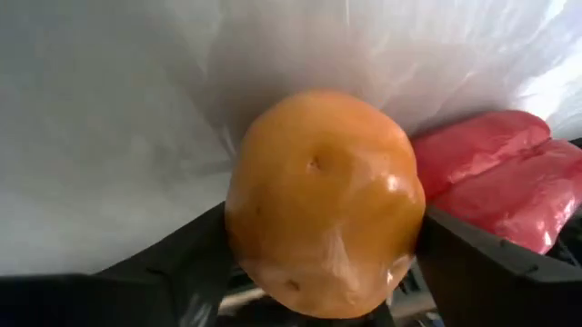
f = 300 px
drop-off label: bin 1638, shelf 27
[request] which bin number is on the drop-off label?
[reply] the label says bin 1638.
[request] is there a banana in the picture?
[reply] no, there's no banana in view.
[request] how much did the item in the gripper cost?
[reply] i can't tell its price from a photo.
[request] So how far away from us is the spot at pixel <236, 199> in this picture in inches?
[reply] 3.3
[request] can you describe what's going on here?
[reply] a dark gripper is at the bottom of the view, with a round, shiny orange object between its sides. a glossy red object with a groove down it sits to the right, and the background is a pale, slightly shiny surface.
